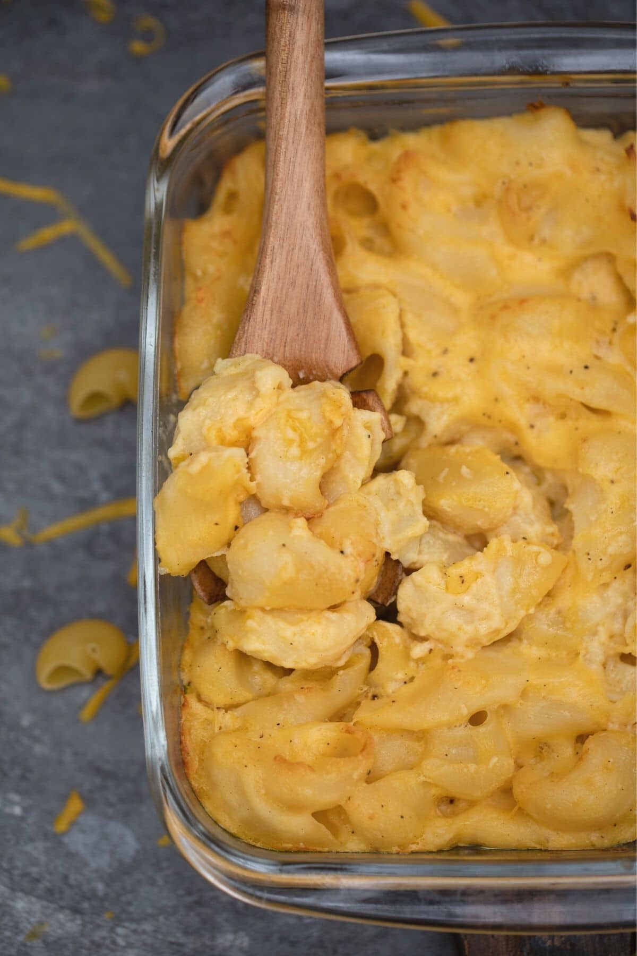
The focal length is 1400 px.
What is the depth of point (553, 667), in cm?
33.5
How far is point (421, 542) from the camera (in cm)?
33.8
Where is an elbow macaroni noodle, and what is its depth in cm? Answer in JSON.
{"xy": [80, 653], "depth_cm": 39.2}
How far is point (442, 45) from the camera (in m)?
0.355
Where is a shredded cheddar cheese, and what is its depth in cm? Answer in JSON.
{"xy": [87, 519], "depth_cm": 40.9}
